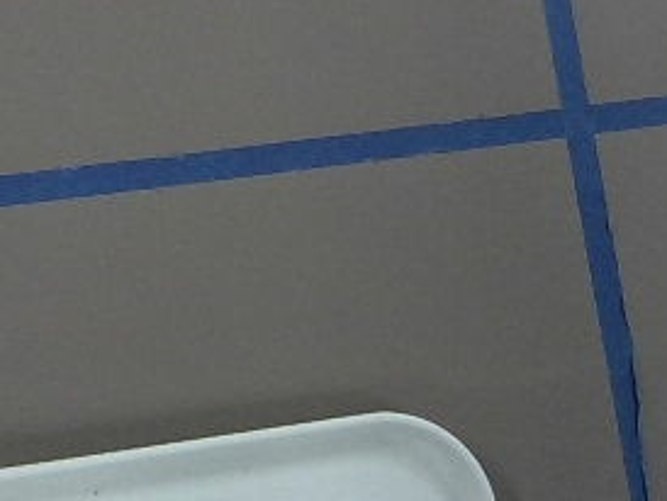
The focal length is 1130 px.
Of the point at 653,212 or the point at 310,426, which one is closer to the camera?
the point at 310,426

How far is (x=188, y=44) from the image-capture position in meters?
0.37

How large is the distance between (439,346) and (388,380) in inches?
0.77

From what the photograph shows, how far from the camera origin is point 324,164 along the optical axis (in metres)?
0.37

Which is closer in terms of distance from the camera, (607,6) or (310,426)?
(310,426)

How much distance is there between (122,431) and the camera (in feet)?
1.17

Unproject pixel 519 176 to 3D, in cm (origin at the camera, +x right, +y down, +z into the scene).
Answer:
(6.2, -2.4, 37.2)

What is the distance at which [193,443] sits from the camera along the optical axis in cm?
34.6

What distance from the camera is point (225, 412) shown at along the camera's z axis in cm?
35.9

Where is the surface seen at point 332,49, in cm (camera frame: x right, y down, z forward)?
(0.0, -6.6, 37.0)

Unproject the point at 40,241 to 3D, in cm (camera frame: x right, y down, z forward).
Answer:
(-9.1, -0.3, 35.8)

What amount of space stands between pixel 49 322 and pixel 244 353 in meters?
0.06

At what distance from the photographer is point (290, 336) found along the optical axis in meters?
0.36

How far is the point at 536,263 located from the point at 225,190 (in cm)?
10.4

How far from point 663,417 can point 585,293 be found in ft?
0.15

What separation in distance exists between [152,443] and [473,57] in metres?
0.16

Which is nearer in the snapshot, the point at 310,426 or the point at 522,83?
the point at 310,426

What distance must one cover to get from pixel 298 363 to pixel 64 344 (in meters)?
0.07

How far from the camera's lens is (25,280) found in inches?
14.05

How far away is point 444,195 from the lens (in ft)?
1.21

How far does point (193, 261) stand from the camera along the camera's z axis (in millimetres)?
361
